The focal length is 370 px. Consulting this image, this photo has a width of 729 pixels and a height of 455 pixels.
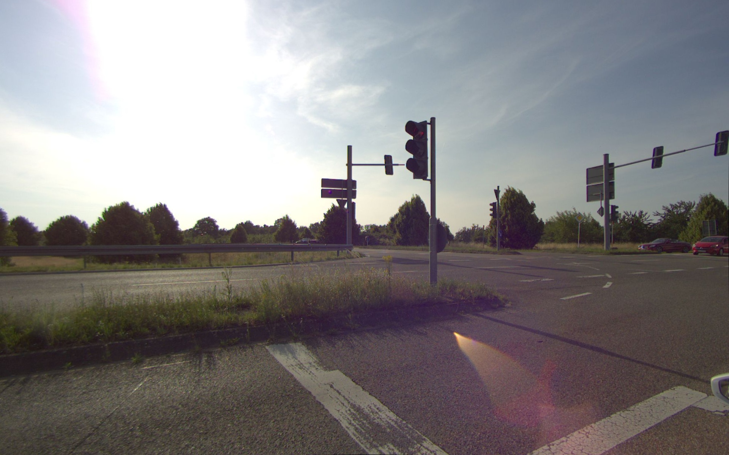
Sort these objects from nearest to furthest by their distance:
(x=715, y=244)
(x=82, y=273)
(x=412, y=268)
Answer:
(x=82, y=273), (x=412, y=268), (x=715, y=244)

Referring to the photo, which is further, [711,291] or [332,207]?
[332,207]

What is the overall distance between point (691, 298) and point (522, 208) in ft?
130

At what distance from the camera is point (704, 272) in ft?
45.8

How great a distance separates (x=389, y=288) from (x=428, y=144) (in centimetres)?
314

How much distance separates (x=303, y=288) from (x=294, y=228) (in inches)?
2852

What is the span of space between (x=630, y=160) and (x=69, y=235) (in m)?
85.8

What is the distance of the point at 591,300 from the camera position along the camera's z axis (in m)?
7.89

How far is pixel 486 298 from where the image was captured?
7452mm

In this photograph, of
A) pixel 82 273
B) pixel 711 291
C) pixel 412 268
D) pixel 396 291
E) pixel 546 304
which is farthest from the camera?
pixel 412 268

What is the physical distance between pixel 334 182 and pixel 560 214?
1958 inches

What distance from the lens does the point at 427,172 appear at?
775 centimetres

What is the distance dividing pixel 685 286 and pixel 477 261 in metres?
7.58

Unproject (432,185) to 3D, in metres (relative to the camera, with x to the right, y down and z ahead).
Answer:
(1.37, -0.90, 7.82)

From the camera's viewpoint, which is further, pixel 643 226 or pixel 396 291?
pixel 643 226

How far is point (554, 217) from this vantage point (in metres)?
70.0

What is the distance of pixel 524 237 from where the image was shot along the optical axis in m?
46.1

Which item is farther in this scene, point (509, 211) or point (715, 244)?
point (509, 211)

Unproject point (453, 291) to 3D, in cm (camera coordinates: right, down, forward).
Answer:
(175, 120, 765)

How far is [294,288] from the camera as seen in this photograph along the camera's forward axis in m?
6.10

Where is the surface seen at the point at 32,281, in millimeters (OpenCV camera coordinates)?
(-8311, 1216, 9288)

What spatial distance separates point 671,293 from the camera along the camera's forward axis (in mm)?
9067

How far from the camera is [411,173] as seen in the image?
7.75m
